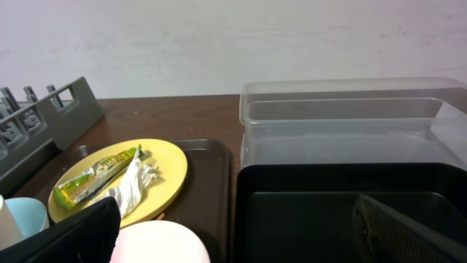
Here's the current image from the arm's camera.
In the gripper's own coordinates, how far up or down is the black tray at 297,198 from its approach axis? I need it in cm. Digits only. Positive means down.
13.6

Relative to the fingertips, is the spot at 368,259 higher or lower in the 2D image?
lower

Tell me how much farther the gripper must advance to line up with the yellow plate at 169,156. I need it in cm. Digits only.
25.6

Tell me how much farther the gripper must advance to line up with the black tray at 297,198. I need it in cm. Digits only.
17.1

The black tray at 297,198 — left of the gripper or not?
no

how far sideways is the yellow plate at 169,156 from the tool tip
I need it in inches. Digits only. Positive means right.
-4.0

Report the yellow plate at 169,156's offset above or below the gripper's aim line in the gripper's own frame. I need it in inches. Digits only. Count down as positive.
4.9

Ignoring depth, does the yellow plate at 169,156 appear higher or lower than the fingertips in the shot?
higher

